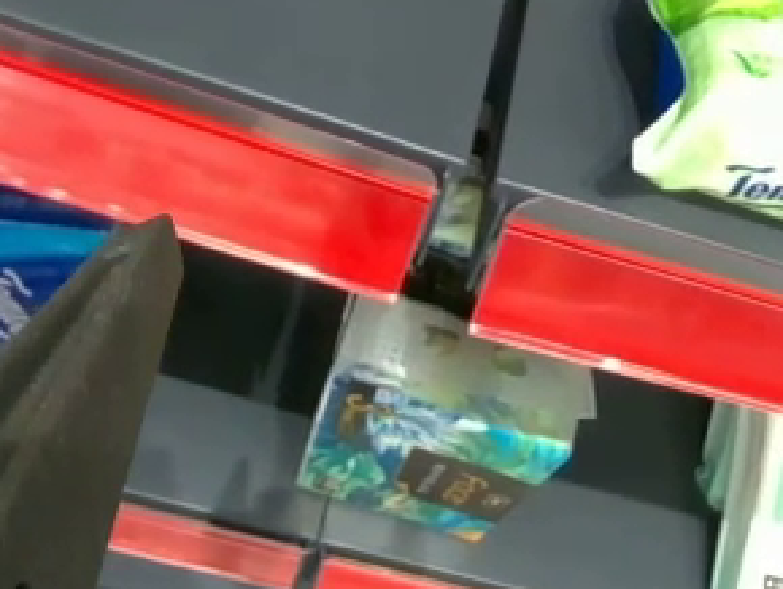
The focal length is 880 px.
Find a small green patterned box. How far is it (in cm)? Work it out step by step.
Pixel: (452, 412)
Endpoints: (327, 386), (565, 459)
Size in pixels = √((565 - 327)² + (459 - 386)²) = 249 px
Real size ≈ 13.8 cm
Depth = focal length × real size / size in pixels = 880 × 13.8 / 249 = 48.8 cm
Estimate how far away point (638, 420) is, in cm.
71.9
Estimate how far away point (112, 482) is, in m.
0.10
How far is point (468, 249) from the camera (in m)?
0.27
